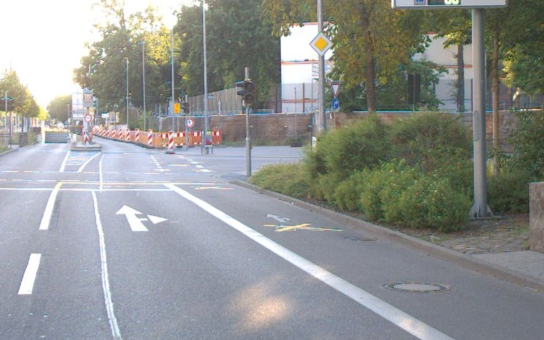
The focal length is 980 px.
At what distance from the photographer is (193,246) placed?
13280 millimetres

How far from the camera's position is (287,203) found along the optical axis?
68.8ft

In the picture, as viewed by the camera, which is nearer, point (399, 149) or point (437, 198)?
point (437, 198)

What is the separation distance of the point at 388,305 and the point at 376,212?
24.0ft

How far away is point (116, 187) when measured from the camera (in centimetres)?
2599

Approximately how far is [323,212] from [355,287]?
877cm

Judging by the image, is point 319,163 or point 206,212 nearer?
point 206,212

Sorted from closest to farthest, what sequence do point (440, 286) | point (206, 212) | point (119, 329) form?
1. point (119, 329)
2. point (440, 286)
3. point (206, 212)

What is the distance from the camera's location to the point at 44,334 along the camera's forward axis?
7.32m

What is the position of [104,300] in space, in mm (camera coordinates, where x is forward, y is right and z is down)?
(8890, -1518, 1124)

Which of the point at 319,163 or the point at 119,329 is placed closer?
the point at 119,329

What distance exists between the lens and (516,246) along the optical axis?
1246cm

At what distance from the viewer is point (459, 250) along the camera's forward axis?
40.8 feet

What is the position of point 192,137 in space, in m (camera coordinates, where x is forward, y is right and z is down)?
(68.39, -5.54, -2.16)

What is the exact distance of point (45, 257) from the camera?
37.8ft

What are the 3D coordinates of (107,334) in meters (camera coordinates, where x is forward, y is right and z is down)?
(7.36, -1.23, 1.17)

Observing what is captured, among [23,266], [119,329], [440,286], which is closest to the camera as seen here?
[119,329]

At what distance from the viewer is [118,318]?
799cm

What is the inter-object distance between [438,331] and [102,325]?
2.61 meters

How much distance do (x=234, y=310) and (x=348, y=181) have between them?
9776 mm

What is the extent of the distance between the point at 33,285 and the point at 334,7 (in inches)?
686

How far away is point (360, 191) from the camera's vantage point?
17.6 m

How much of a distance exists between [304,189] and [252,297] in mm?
13130
